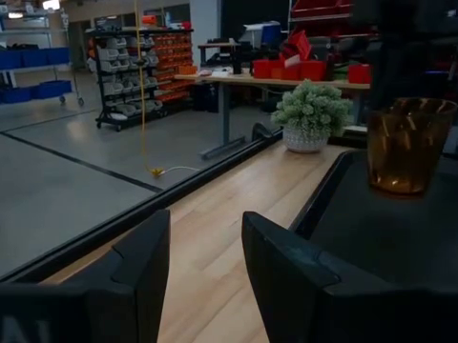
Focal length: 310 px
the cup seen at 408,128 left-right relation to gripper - right
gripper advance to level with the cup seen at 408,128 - 27.6 cm
